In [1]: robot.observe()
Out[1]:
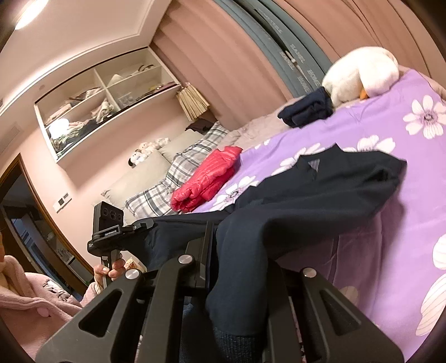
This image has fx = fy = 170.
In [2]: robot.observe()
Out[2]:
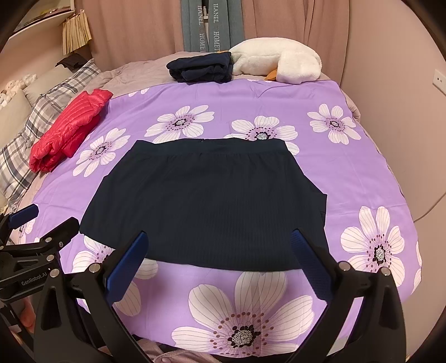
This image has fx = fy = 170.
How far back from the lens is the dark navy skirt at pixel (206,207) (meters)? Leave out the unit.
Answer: 0.34
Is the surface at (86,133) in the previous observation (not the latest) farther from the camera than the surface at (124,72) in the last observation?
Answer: Yes
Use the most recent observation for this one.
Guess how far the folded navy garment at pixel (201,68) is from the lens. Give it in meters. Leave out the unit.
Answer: 0.63
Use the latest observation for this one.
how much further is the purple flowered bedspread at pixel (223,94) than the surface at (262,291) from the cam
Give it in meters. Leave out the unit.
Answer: 0.42
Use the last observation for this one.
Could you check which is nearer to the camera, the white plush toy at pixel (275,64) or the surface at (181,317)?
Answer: surface at (181,317)
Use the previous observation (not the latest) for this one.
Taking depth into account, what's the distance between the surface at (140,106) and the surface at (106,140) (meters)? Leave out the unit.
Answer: 0.52
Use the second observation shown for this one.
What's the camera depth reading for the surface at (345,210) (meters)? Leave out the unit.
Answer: 0.32
